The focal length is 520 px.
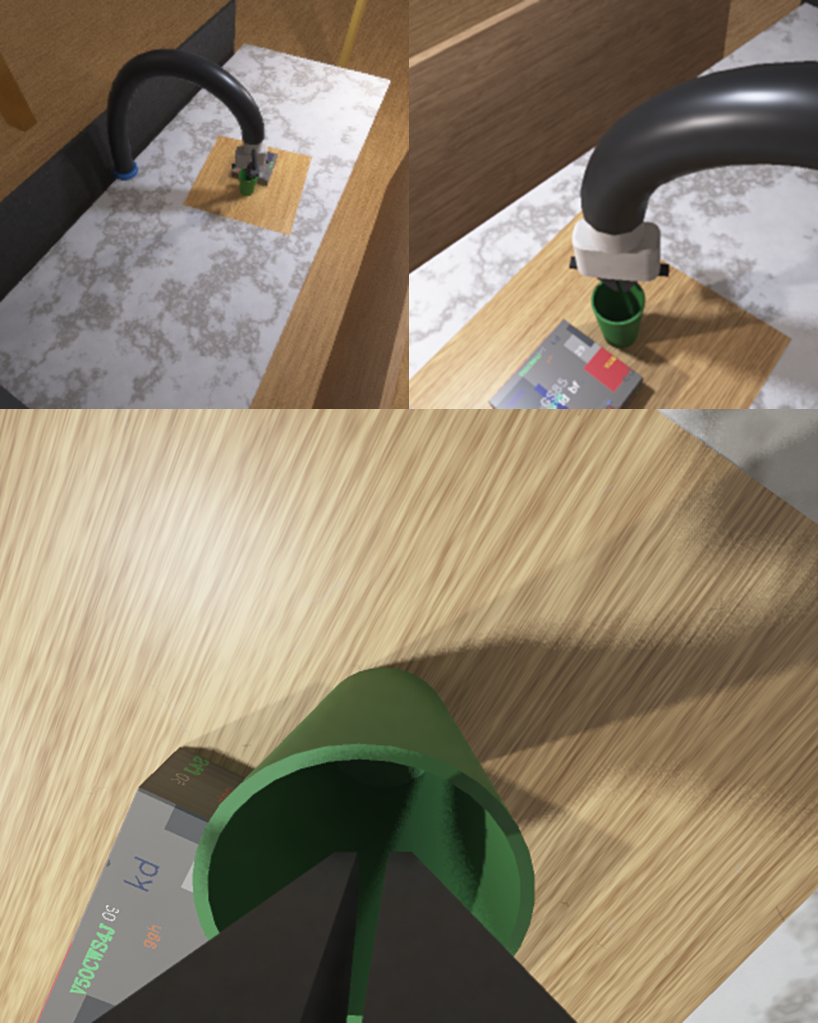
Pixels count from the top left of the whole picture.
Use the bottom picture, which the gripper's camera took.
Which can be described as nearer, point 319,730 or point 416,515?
point 319,730

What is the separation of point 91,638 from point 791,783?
0.860ft

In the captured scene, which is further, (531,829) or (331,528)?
(531,829)

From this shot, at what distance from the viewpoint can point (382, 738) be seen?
0.320ft

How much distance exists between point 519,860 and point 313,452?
5.26 inches

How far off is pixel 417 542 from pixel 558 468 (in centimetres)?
4.9

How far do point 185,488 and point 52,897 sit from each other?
0.175 m

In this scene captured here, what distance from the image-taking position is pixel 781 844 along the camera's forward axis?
0.685ft

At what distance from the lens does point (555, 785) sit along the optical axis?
199mm

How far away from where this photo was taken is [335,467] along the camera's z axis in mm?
161

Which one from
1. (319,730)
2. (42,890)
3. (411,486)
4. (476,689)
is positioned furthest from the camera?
(42,890)

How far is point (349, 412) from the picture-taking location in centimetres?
15.6

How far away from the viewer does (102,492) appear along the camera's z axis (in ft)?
0.537

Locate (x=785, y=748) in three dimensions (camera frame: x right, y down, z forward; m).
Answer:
(0.141, 0.012, 0.194)

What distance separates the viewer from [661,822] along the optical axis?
0.674 feet

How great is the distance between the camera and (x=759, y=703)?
0.188 meters

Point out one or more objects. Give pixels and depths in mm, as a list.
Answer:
- cup (368, 815): 179 mm

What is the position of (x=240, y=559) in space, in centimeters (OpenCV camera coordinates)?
(-5.5, -5.1, 17.1)
